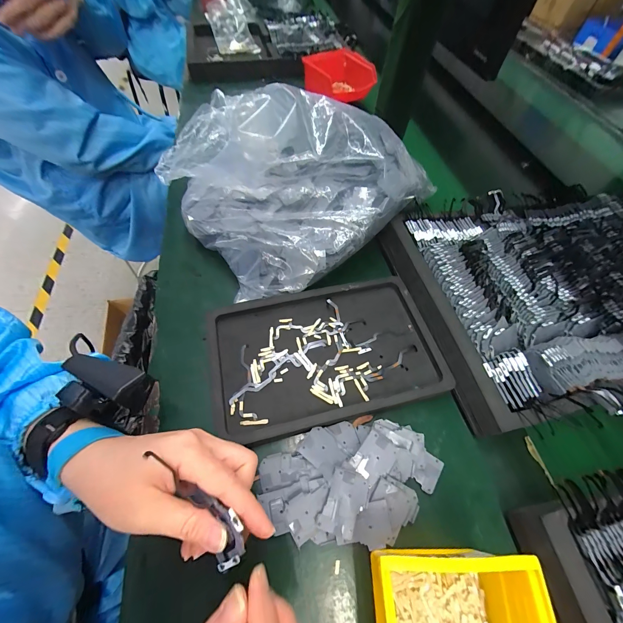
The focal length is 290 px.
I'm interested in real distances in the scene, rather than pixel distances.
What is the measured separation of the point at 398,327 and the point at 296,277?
14.1 centimetres

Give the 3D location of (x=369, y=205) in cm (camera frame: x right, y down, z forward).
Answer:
(7.2, -13.2, 35.5)

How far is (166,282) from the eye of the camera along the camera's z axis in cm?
40.5

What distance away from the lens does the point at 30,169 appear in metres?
0.703

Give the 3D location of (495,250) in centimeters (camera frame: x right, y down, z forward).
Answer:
(24.6, -8.2, 38.0)

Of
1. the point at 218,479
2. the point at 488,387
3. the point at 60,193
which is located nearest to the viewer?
the point at 218,479

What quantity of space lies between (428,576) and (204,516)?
0.194 m

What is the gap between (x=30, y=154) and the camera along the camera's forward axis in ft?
2.174

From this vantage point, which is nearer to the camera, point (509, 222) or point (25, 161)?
point (509, 222)

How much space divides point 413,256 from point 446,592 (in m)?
0.330

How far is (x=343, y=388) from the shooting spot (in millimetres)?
304

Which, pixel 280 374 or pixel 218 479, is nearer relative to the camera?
pixel 218 479

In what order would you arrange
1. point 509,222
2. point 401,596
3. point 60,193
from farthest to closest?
point 60,193, point 509,222, point 401,596

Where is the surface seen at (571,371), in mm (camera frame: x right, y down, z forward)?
(265, 61, 290)

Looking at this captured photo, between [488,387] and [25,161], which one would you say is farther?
[25,161]

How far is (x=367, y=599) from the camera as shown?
0.228 metres

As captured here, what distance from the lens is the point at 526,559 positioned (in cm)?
19.0

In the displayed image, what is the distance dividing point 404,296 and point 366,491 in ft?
0.719

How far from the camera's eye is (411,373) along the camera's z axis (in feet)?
1.031

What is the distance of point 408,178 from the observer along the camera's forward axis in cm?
37.8

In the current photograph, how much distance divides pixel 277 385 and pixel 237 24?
281.1cm

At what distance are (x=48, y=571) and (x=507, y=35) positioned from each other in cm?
105.7

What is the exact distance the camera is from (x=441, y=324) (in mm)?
310
